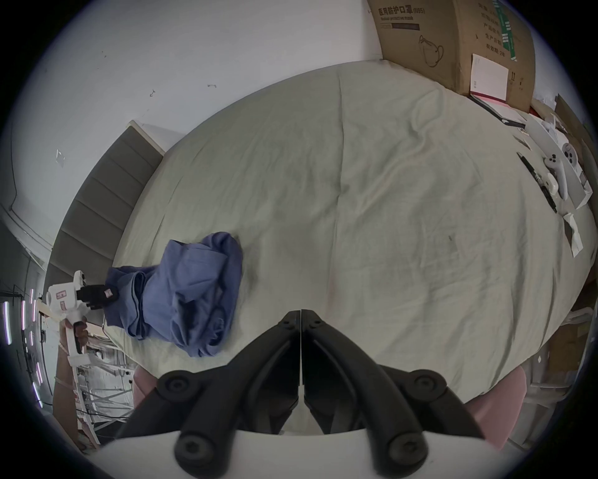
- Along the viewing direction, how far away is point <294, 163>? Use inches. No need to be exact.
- It's roughly 11 inches from the lens.
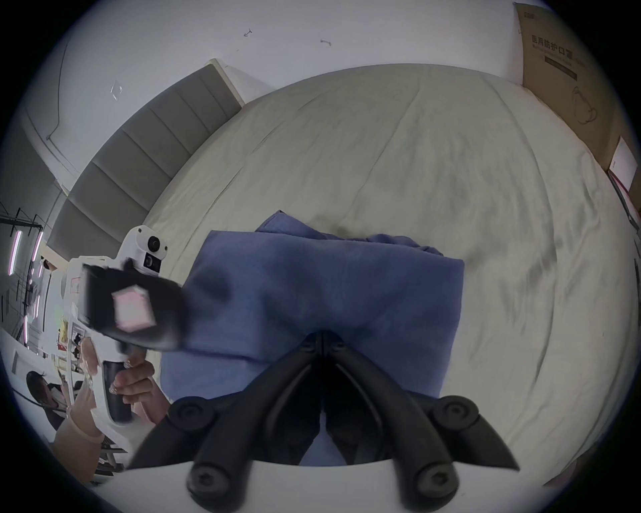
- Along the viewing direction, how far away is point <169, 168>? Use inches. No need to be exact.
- It's roughly 22 inches from the lens.
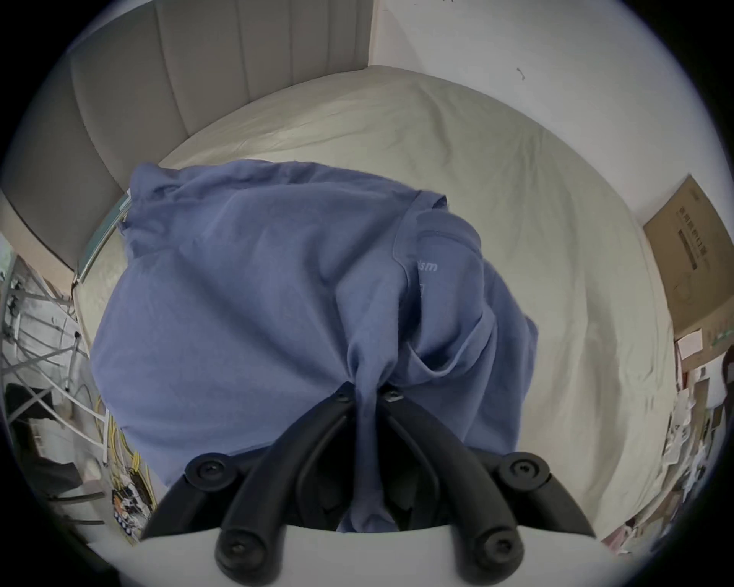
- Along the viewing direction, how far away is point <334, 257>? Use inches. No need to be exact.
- It's roughly 5 inches from the lens.
